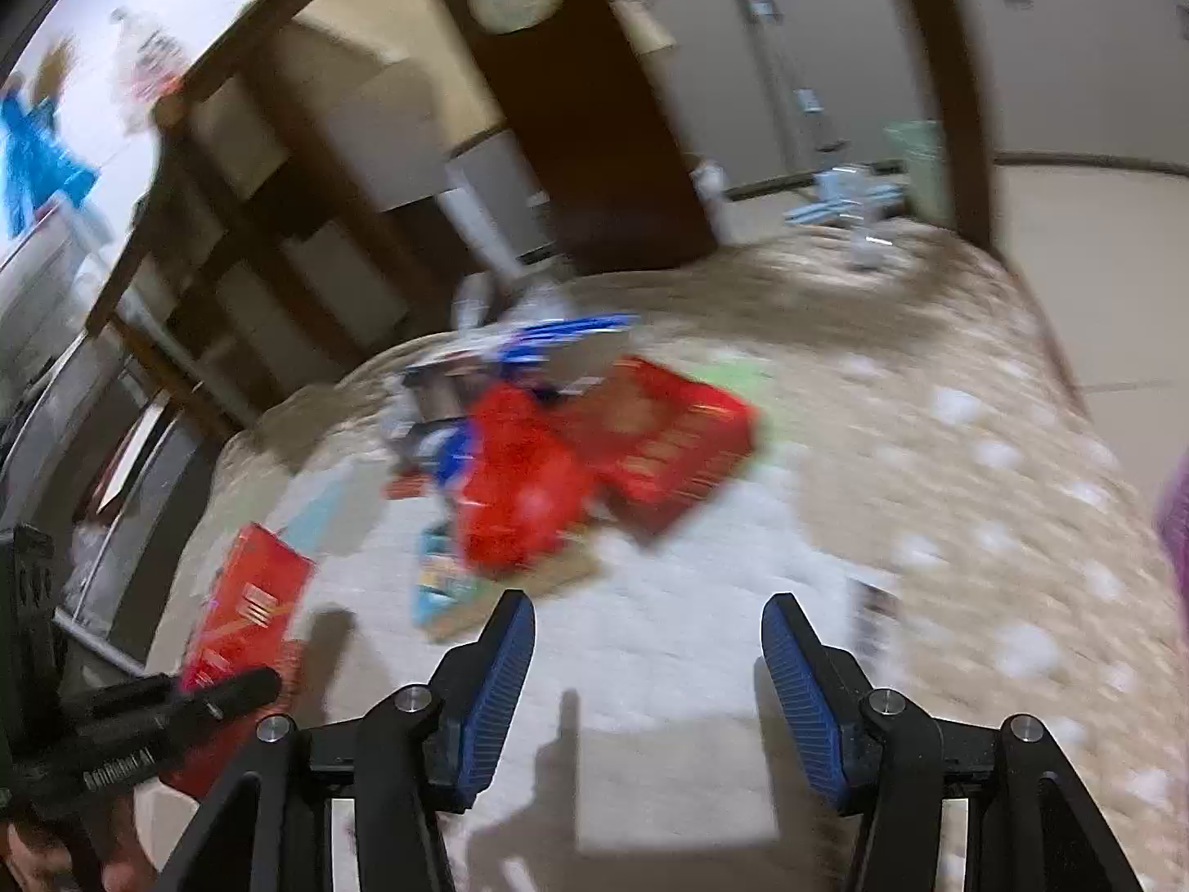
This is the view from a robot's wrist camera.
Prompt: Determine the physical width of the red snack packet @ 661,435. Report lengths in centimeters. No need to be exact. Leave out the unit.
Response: 6

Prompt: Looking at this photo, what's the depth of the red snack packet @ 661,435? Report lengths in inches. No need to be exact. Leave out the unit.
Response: 7

